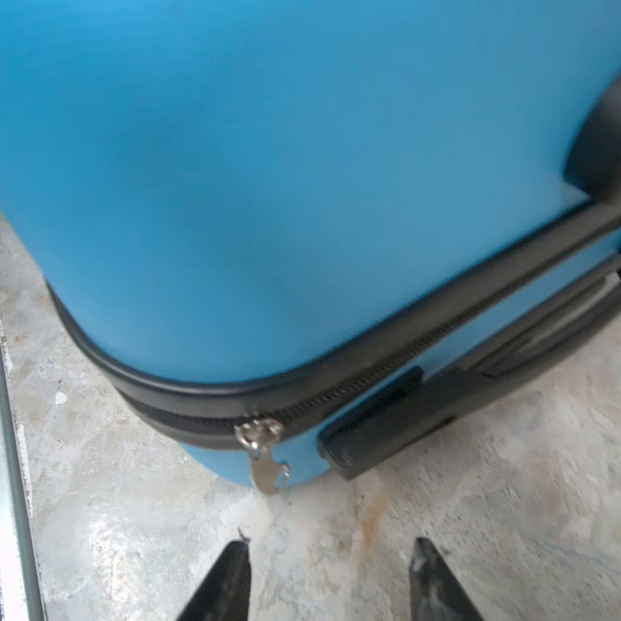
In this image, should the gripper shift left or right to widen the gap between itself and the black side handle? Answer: Left.
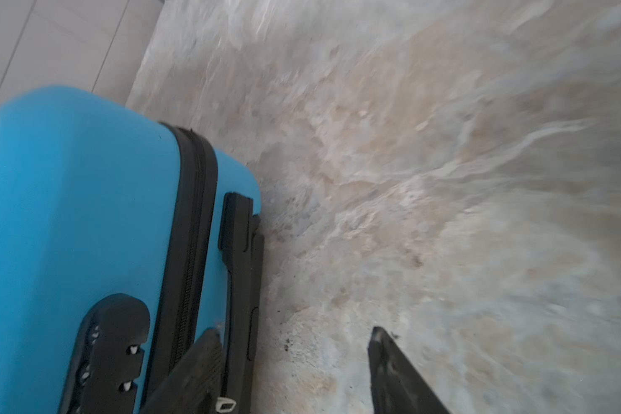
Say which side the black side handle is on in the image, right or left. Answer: Left.
